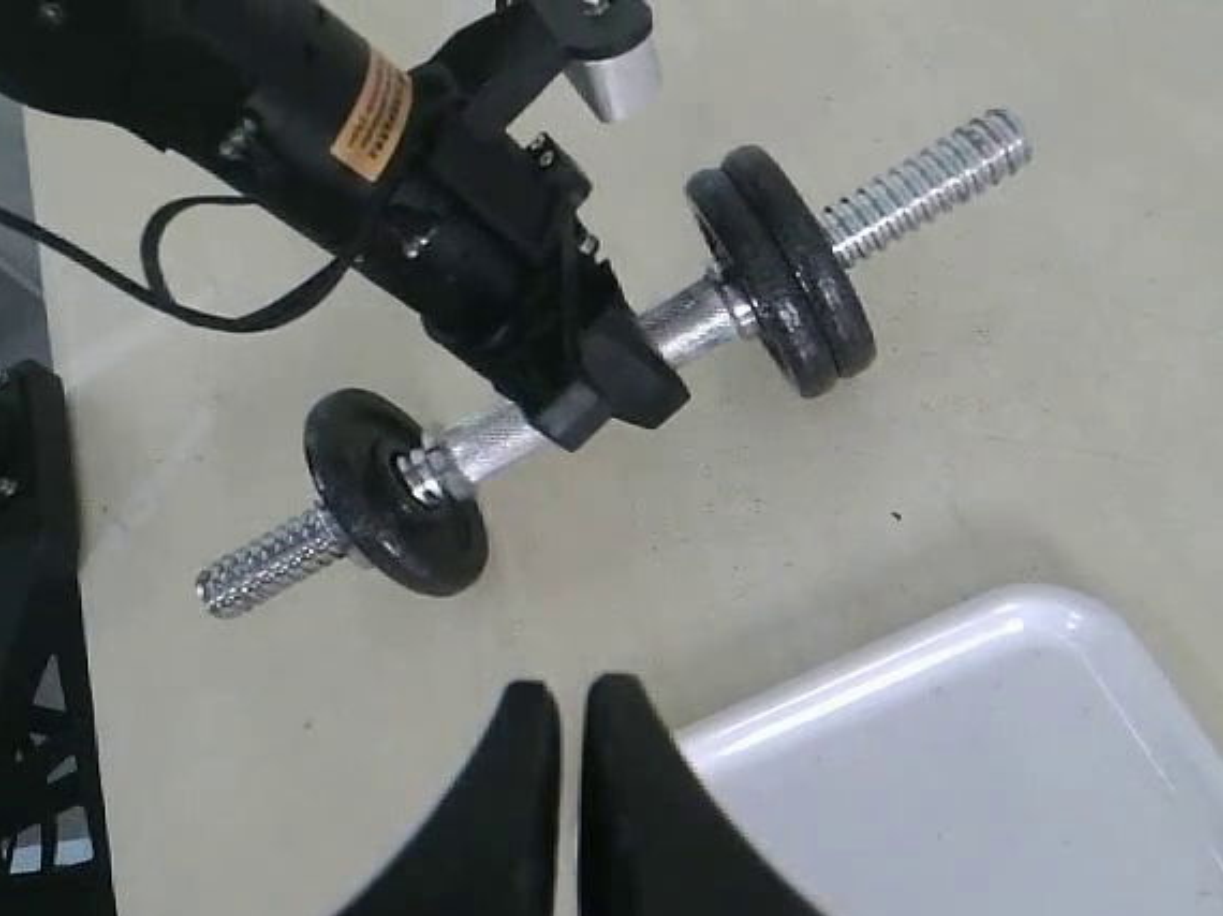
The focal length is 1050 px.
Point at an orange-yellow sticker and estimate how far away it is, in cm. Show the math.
Location: (376, 116)
Edges: (353, 173), (396, 67)
Size in pixels = √((396 - 353)² + (173 - 67)²) = 114 px
Actual size ≈ 3.2 cm
Depth = focal length × actual size / size in pixels = 1050 × 3.2 / 114 = 29.5 cm
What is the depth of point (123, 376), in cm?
57.6
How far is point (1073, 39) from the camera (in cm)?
48.6
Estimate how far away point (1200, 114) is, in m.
0.445
